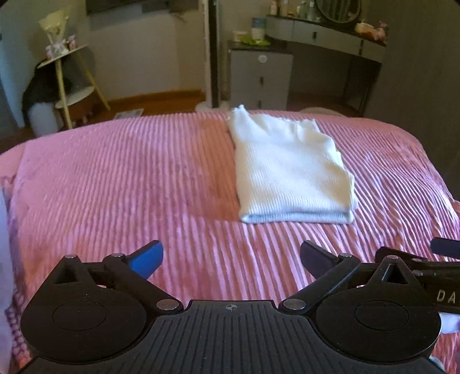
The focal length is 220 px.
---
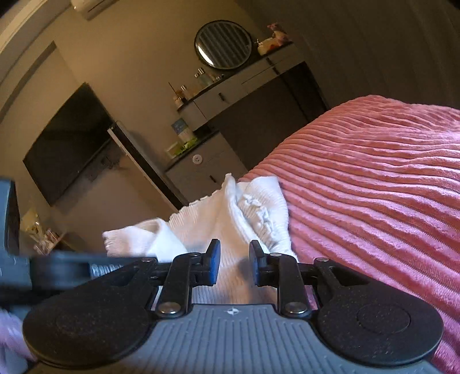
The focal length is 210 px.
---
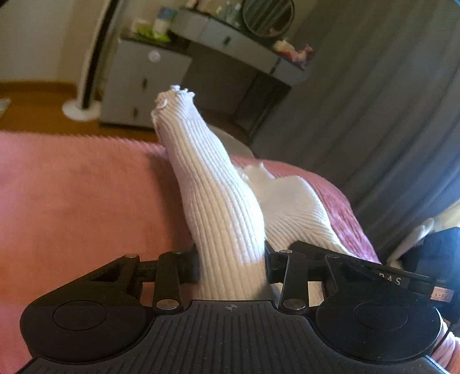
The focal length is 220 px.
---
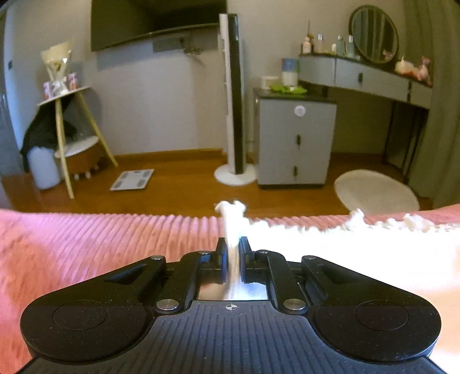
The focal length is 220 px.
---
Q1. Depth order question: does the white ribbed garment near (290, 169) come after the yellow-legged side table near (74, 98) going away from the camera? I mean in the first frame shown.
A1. No.

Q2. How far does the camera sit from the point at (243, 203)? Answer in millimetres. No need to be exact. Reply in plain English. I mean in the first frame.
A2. Seen from the camera, the point at (243, 203) lies at a depth of 314 millimetres.

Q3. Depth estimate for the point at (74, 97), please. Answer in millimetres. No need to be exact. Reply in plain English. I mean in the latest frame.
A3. The scene depth at the point at (74, 97) is 1294 millimetres.

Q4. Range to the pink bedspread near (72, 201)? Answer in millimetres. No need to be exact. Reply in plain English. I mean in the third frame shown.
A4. Seen from the camera, the pink bedspread near (72, 201) lies at a depth of 174 millimetres.

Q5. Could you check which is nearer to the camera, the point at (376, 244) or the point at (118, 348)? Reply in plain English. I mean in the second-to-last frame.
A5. Between the point at (118, 348) and the point at (376, 244), the nearer to the camera turns out to be the point at (118, 348).

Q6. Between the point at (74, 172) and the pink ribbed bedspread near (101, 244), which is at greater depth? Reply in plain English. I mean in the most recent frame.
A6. Comparing the point at (74, 172) with the pink ribbed bedspread near (101, 244), the object at greater depth is the point at (74, 172).

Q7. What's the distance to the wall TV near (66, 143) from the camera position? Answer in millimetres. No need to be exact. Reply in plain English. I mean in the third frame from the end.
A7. The camera is separated from the wall TV near (66, 143) by 1345 millimetres.

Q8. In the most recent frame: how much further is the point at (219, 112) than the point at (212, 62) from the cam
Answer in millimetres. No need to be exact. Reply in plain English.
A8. The distance from the camera to the point at (219, 112) minus the distance to the point at (212, 62) comes out to 194 millimetres.

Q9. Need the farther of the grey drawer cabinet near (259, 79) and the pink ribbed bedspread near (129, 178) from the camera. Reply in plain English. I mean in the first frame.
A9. Of the grey drawer cabinet near (259, 79) and the pink ribbed bedspread near (129, 178), the one farther from the camera is the grey drawer cabinet.

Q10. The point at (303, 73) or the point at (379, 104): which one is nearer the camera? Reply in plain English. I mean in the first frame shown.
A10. Of the point at (303, 73) and the point at (379, 104), the shallower in depth is the point at (379, 104).

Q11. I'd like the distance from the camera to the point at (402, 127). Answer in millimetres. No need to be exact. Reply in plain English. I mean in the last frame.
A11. The depth of the point at (402, 127) is 1185 millimetres.

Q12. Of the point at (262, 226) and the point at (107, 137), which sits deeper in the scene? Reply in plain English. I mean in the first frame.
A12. Comparing how far the point at (262, 226) and the point at (107, 137) are from the camera, the farther is the point at (107, 137).

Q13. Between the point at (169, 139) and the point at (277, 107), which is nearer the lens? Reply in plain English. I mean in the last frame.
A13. Comparing the point at (277, 107) with the point at (169, 139), the nearer to the camera is the point at (277, 107).

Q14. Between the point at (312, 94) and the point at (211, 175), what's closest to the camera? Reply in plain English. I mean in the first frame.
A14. Of the point at (211, 175) and the point at (312, 94), the one nearer the lens is the point at (211, 175).

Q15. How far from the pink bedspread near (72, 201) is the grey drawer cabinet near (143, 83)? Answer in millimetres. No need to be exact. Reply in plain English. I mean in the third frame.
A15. The distance from the grey drawer cabinet near (143, 83) to the pink bedspread near (72, 201) is 1000 millimetres.

